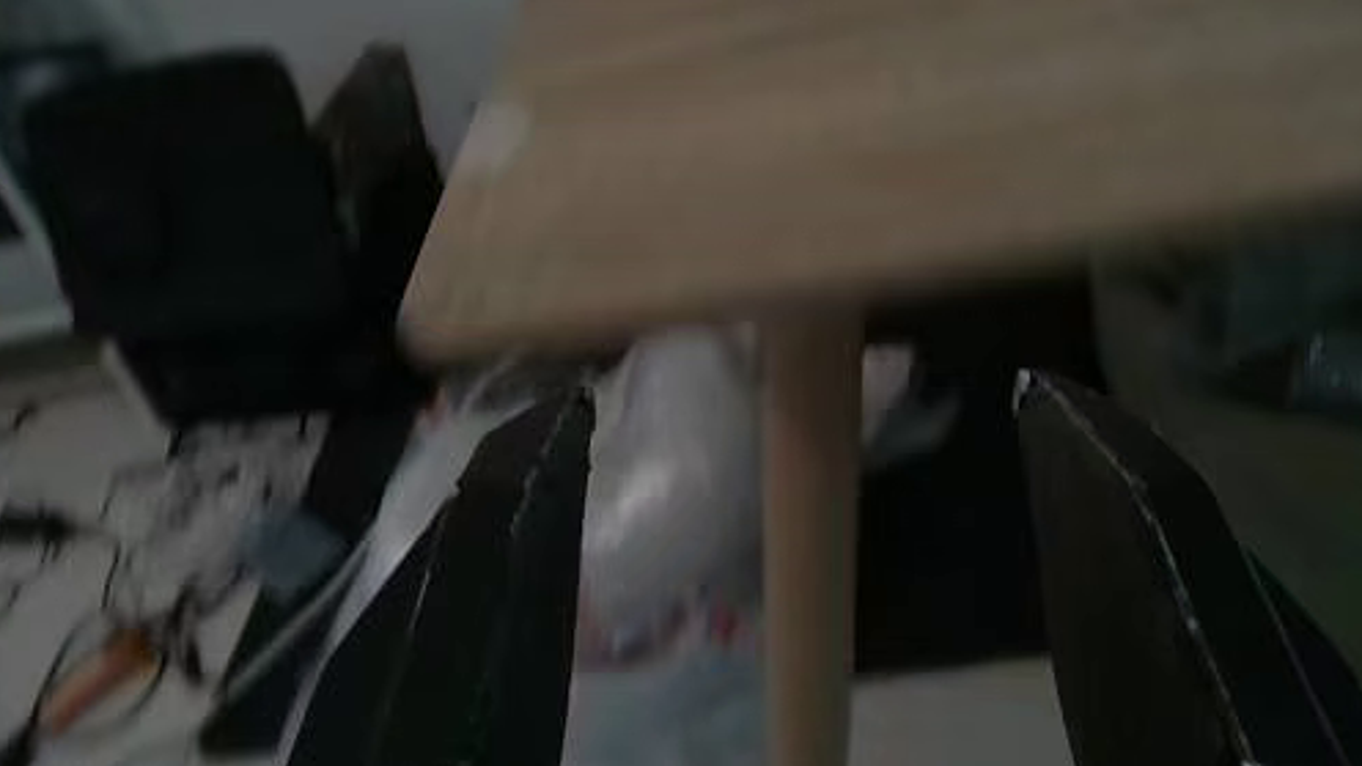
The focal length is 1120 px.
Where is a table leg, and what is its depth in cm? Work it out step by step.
Position in the image: (808, 610)
Edges: (767, 621), (852, 621)
Size in the image = 852 − 767 = 85 px
Real size ≈ 4.2 cm
Depth = focal length × real size / size in the image = 1120 × 4.2 / 85 = 55.3 cm
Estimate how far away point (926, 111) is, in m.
0.380
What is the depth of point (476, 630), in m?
0.075
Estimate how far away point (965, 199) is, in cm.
33.3
